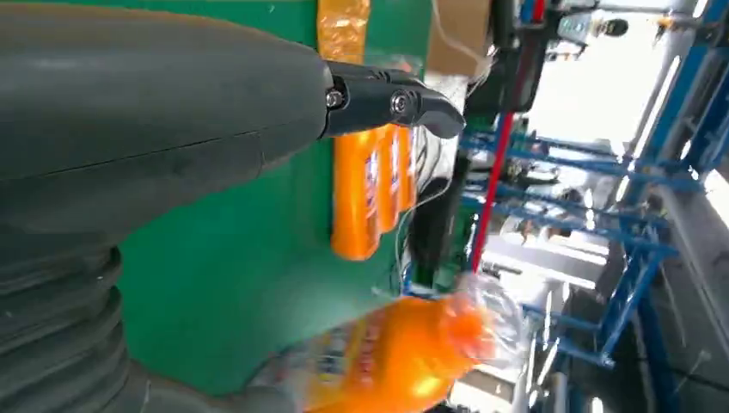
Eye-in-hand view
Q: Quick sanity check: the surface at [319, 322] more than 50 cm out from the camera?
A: Yes
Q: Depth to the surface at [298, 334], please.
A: 60.3 cm
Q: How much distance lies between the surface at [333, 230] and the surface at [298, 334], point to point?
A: 18.4 cm
